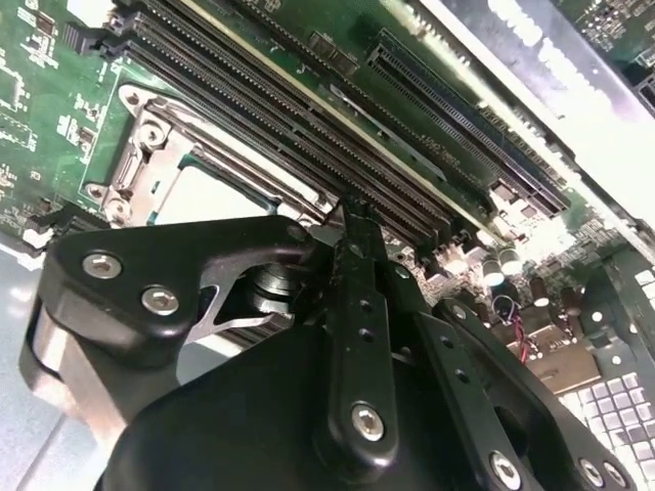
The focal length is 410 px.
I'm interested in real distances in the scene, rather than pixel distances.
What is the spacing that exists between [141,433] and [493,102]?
70 mm

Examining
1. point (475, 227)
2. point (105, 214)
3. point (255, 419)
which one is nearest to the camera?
point (255, 419)

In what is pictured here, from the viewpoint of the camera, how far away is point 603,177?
2.73 inches

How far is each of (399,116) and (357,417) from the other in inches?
4.20

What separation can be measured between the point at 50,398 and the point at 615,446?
0.605ft

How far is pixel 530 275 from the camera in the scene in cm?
18.1

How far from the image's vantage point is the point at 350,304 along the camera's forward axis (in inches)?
3.47

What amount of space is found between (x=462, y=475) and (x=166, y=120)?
14.1 centimetres

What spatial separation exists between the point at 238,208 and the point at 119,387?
0.359 feet

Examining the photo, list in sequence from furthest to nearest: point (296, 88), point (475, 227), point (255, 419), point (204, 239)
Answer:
point (475, 227), point (296, 88), point (204, 239), point (255, 419)

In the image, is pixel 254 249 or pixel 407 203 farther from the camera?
pixel 407 203

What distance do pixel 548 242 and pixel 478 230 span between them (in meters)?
0.037

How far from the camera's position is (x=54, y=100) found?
0.501 ft

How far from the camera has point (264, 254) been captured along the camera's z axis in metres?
0.099

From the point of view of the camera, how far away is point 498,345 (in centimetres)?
10.7

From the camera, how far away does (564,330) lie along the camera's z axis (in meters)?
0.182

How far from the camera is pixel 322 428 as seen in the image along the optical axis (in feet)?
0.201

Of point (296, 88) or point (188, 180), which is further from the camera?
point (188, 180)

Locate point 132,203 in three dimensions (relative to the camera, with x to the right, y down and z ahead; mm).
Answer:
(-83, -18, 174)

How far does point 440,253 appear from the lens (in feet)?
0.529

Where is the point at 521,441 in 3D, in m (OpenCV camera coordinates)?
(0.043, 0.043, 0.088)

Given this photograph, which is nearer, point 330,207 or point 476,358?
point 476,358

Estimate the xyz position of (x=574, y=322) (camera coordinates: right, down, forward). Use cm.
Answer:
(11.4, 3.6, 18.4)
